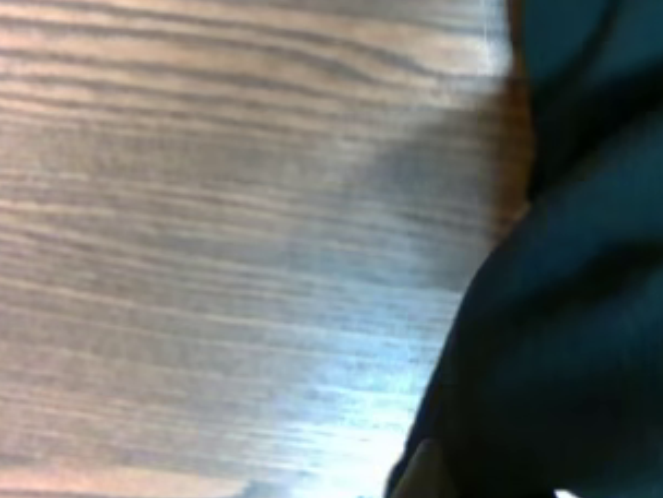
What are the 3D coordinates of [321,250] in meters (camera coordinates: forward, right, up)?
(0.224, -0.002, 0.000)

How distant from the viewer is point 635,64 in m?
0.18

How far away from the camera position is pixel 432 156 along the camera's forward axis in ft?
0.68

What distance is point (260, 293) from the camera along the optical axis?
0.23m

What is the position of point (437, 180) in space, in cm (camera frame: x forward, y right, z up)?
(20.8, 3.2, 2.0)

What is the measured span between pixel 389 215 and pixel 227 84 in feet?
0.20

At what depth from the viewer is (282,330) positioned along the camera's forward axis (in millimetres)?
237

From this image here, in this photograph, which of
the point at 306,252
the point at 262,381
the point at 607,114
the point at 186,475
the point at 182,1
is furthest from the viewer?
the point at 186,475

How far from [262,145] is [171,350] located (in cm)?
7.8

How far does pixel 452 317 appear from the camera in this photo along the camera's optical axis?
0.22 meters

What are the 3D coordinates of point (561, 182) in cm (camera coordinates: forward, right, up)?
(18.5, 6.3, 1.8)

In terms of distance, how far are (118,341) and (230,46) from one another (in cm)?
10.5

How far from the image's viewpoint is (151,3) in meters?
0.21

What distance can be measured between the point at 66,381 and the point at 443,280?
0.13 m

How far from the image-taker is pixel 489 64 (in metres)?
0.19

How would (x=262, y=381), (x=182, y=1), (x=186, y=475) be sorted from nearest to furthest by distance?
(x=182, y=1), (x=262, y=381), (x=186, y=475)

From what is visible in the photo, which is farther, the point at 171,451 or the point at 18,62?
the point at 171,451

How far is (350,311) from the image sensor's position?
23.0cm

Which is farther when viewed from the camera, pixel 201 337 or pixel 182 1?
pixel 201 337

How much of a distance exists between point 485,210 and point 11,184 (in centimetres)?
14.4

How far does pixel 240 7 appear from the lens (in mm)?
202

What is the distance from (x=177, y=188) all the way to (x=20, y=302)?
68 mm

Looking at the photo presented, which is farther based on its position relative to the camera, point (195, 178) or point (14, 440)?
point (14, 440)
